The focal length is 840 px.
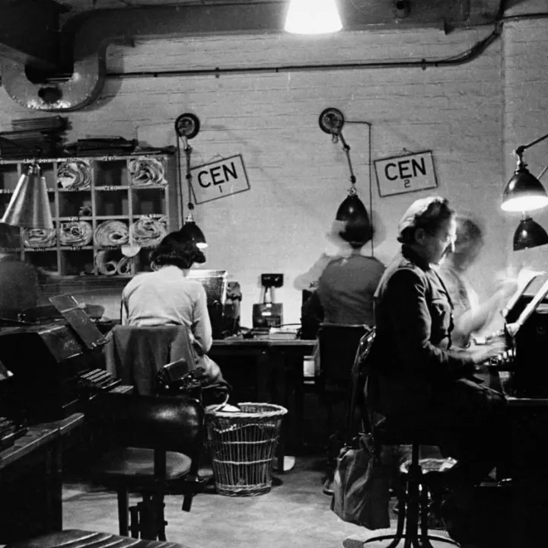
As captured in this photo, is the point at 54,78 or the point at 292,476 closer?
the point at 292,476

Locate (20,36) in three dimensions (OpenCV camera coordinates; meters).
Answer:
(-2.05, -1.92, 6.81)

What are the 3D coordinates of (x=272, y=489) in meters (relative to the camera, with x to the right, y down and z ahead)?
(-0.01, 1.39, 5.45)

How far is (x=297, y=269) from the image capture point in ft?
24.5

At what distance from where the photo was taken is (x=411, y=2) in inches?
283

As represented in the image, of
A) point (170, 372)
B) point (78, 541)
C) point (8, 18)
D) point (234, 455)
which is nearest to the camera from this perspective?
point (78, 541)

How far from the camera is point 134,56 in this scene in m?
7.62

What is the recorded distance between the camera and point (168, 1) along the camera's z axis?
7332mm

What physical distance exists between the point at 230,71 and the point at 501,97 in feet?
7.74

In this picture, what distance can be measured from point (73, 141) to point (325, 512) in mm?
4315

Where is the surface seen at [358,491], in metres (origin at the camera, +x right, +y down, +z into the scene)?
(0.37, 0.94, 3.66)

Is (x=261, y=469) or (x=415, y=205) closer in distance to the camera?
(x=415, y=205)

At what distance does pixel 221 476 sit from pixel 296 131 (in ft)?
10.9

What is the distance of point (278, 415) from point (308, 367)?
1353 millimetres

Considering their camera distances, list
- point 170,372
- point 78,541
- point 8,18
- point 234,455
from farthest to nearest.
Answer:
1. point 8,18
2. point 234,455
3. point 170,372
4. point 78,541

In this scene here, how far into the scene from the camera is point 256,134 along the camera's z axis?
7.48 meters

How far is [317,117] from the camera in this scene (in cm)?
740

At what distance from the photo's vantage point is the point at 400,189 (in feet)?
24.1

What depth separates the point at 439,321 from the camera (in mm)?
3635

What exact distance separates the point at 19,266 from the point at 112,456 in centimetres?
433

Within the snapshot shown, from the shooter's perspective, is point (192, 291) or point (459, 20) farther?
point (459, 20)

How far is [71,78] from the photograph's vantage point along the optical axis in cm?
755

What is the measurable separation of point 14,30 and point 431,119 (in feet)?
11.6
